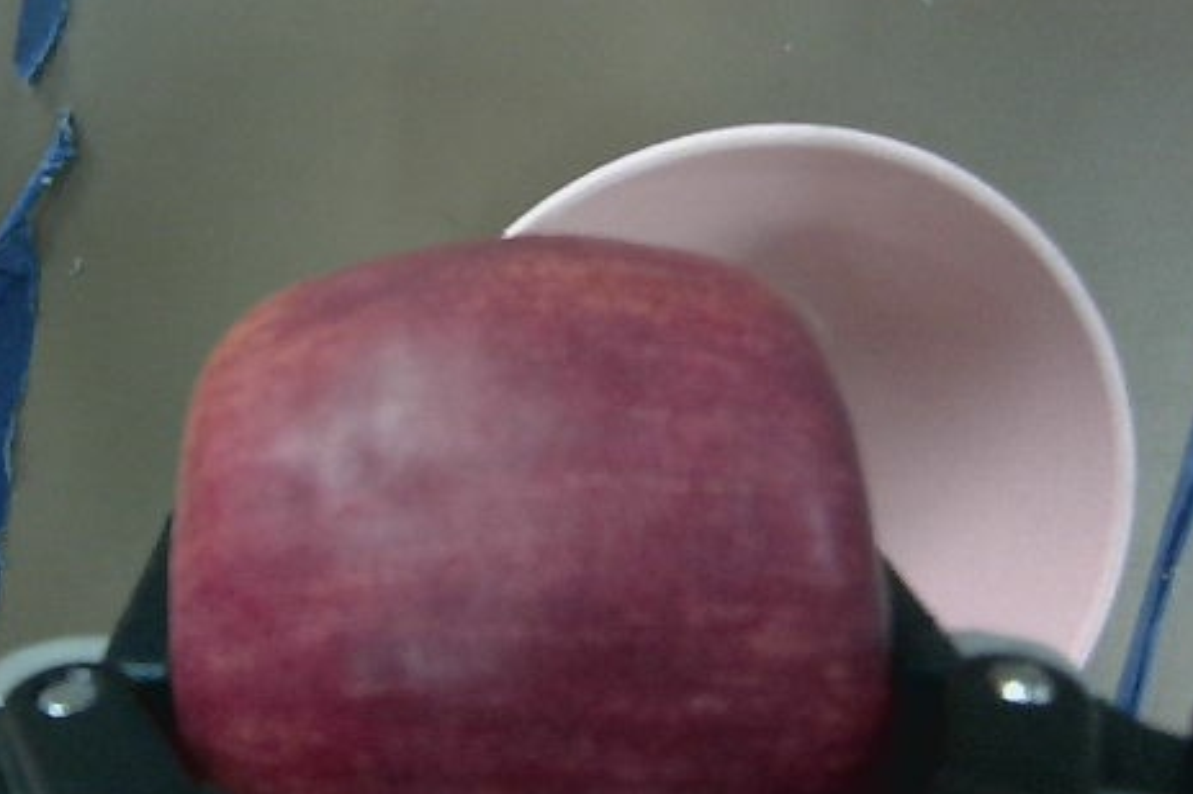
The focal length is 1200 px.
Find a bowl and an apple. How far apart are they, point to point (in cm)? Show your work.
Bowl: pixel (968, 345), depth ≈ 20.2 cm
Apple: pixel (528, 576), depth ≈ 10.5 cm
Gap in the image plane ≈ 8.4 cm
Depth gap = 20.2 − 10.5 = 9.7 cm
Straight-line distance = √(gap in the image plane² + depth gap²) = √(8.4² + 9.7²) = 12.8 cm
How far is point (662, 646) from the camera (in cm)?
10.5
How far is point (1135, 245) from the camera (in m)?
0.242
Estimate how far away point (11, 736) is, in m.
0.102
